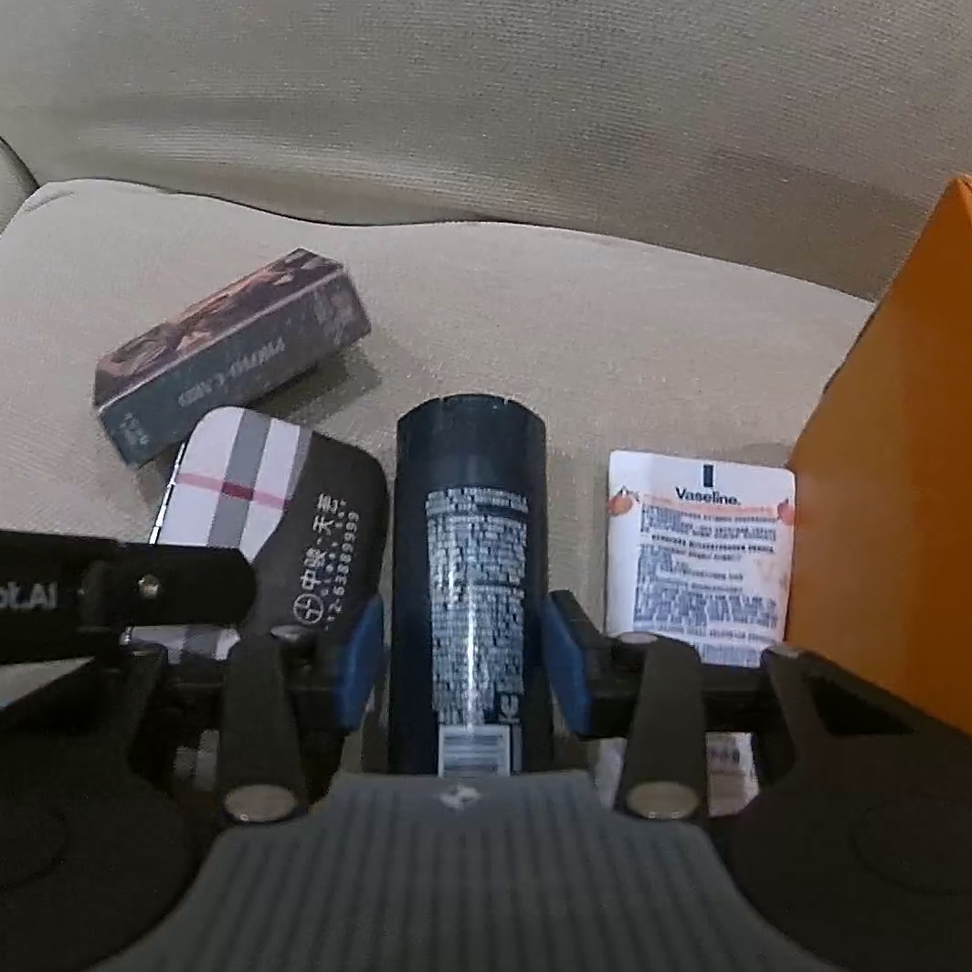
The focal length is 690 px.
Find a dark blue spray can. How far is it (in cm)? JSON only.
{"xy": [470, 557], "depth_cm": 13.0}
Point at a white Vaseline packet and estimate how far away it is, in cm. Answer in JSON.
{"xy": [704, 547], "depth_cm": 16.2}
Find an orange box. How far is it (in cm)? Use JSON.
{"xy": [923, 485], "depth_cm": 9.9}
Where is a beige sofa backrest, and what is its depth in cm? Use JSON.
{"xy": [475, 27], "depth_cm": 21.5}
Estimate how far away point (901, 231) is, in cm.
21.1
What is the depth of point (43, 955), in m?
0.032
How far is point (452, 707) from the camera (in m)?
0.119
